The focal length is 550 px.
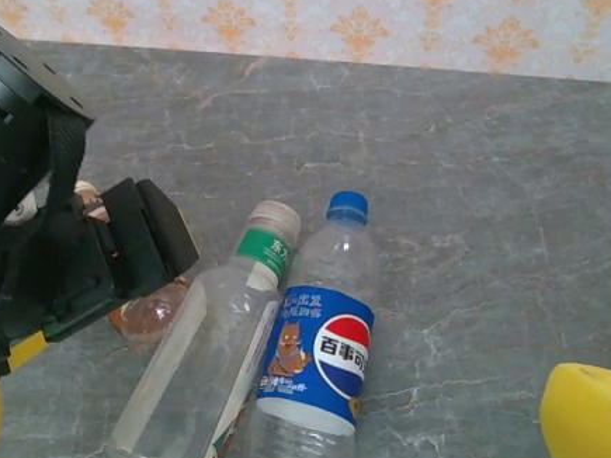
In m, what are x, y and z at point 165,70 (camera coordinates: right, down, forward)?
(-0.156, -0.175, 0.587)

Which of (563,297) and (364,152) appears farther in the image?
(364,152)

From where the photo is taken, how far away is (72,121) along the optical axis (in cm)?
18.3

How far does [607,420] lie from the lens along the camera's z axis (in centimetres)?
8.3

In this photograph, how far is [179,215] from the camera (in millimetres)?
319

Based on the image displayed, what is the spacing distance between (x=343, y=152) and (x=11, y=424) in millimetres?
343

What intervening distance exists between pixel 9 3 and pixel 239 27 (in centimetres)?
28.9

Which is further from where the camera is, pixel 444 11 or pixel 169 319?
pixel 444 11

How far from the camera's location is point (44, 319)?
10.22 inches

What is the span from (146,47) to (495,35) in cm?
38.1

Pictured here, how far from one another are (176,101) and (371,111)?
201 mm

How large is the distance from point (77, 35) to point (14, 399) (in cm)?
43.7

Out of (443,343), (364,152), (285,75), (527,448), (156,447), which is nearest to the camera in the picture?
(156,447)

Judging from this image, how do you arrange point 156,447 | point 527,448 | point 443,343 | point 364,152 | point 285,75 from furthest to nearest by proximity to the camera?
point 285,75 > point 364,152 > point 443,343 > point 527,448 > point 156,447

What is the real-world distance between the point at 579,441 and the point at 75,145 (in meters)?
0.168

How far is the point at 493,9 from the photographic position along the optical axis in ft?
1.672

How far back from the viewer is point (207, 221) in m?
0.471

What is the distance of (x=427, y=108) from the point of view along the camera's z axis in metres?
0.537

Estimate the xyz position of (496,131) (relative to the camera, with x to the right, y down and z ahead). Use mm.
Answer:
(177, -92, 517)

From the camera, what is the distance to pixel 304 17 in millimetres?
555

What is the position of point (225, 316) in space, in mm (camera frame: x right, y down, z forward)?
(-52, 56, 357)

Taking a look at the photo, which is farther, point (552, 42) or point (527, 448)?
point (552, 42)

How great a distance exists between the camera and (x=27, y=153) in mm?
178
